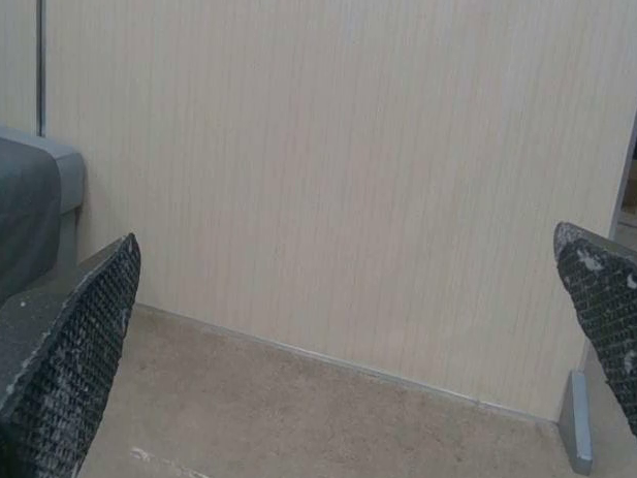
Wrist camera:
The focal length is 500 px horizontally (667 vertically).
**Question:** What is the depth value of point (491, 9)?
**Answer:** 95.5 cm.

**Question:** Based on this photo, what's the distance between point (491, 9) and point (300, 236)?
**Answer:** Roughly 51.3 cm in a straight line.

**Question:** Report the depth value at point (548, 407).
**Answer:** 108.9 cm, roughly.

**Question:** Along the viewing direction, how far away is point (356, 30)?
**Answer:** Its depth is about 100.4 cm.

